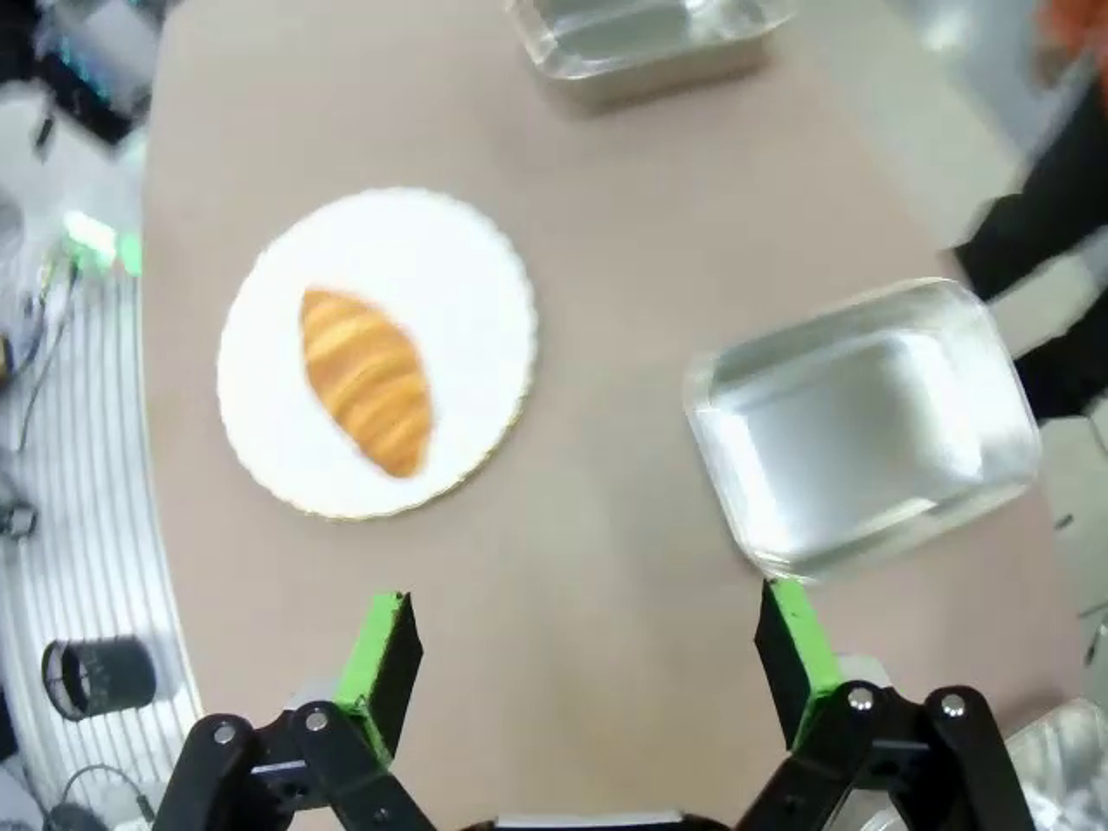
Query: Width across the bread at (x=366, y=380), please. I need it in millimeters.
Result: Looks like 67mm.
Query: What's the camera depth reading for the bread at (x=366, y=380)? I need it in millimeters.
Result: Its depth is about 345mm.
